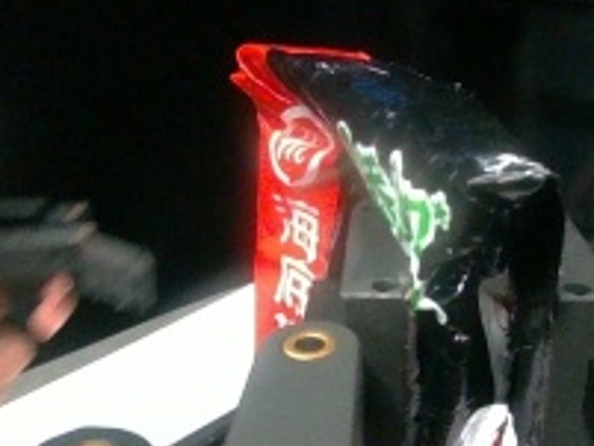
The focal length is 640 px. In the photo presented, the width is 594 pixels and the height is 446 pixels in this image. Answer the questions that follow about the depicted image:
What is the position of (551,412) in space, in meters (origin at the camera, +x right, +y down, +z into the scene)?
(0.032, 0.024, 0.078)

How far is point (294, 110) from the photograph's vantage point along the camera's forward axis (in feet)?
0.509

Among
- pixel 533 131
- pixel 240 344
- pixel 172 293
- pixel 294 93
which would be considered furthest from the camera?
pixel 533 131

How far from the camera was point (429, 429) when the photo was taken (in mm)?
81

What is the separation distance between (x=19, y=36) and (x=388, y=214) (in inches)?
47.32

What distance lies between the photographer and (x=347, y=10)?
5.087 feet

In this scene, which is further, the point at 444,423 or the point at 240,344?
the point at 240,344

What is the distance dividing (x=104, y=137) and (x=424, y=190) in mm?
1264

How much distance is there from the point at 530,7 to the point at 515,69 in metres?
0.346

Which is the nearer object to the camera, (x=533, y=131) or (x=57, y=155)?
(x=57, y=155)

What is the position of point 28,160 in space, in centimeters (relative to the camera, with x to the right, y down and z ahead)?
(-46.9, -11.1, 121.7)

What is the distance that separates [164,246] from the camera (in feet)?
4.591

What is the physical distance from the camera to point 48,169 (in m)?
1.241

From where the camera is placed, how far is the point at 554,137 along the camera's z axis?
1684 mm

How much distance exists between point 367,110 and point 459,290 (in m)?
0.040

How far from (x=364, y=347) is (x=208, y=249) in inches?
55.13

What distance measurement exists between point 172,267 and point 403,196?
1365 millimetres

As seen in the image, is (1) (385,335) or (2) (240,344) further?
(2) (240,344)

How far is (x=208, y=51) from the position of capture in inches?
53.49

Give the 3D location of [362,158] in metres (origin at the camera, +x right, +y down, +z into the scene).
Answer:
(0.010, -0.010, 0.100)

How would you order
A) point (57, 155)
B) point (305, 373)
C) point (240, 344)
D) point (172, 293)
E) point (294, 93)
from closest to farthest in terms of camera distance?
point (305, 373) → point (294, 93) → point (240, 344) → point (57, 155) → point (172, 293)

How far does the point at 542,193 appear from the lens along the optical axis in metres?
0.076

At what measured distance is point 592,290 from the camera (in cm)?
7.4
